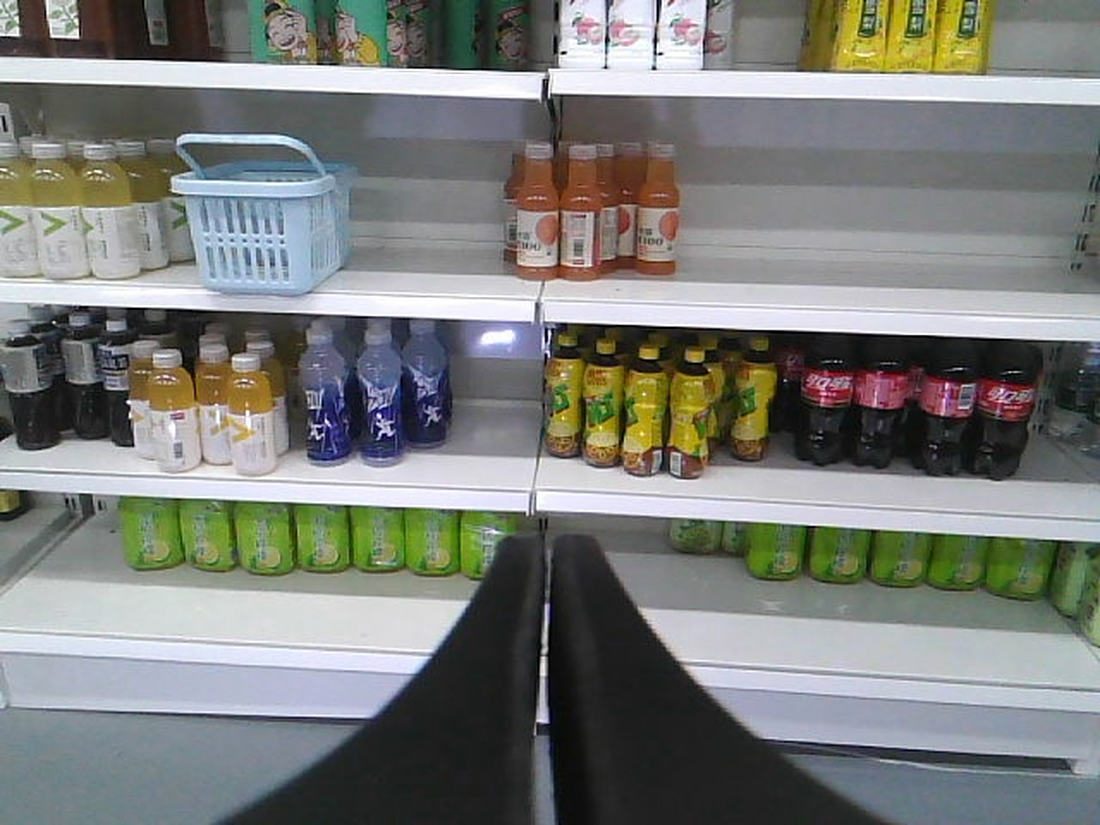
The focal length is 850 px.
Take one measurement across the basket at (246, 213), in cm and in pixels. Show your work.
Physical size ≈ 23.8 cm
Edge pixels: (186, 211), (348, 217)
Size in pixels = √((348 - 186)² + (217 - 211)²) = 162 px
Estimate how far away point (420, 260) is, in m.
1.387
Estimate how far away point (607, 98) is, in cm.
140.8
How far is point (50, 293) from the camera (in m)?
1.197
